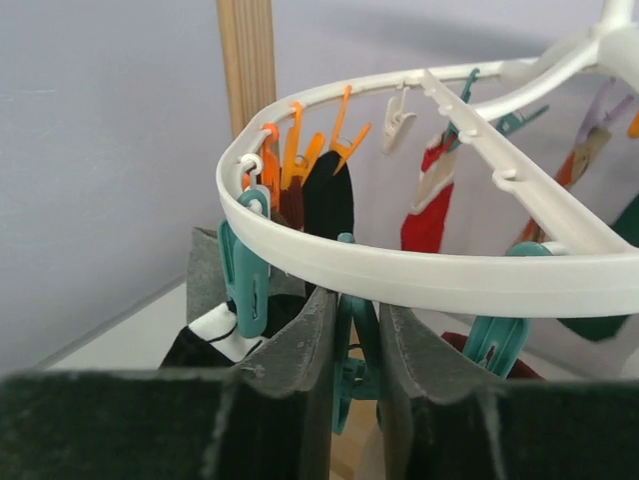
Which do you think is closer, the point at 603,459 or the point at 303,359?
the point at 603,459

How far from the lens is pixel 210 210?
829 mm

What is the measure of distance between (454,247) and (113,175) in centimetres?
53.7

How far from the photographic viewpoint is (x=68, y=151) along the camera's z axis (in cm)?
59.8

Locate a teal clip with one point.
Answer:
(352,375)

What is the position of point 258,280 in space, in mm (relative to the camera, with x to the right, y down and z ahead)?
(-26, 17, 188)

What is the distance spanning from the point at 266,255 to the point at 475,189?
1.822ft

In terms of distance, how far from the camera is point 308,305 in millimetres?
120

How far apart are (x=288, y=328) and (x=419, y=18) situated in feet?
1.926

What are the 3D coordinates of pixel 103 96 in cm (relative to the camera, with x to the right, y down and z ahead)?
(-28.6, -19.1, 60.4)

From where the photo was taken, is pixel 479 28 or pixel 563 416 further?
pixel 479 28

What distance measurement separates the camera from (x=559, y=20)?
1.551 feet

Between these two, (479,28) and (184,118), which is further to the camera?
(184,118)

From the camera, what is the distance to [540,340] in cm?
64.6

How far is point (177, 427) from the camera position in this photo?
0.108 feet

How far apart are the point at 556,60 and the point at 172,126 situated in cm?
59.7

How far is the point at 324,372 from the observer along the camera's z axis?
0.081 meters

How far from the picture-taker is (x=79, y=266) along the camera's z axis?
0.673 metres
